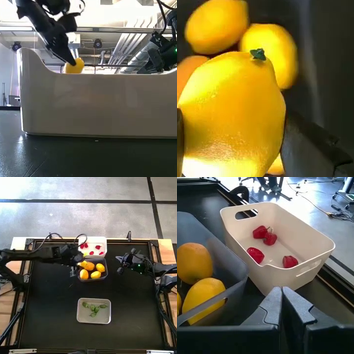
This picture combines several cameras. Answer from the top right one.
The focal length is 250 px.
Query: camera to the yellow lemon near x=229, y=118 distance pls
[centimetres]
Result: 9.3 centimetres
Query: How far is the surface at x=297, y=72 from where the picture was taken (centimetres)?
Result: 24.6 centimetres
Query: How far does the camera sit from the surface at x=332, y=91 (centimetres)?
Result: 27.6 centimetres
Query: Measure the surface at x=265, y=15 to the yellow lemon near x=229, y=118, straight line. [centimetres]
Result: 20.6 centimetres
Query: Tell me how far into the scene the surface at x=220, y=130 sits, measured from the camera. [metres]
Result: 0.093 metres
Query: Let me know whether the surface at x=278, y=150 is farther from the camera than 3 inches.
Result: Yep
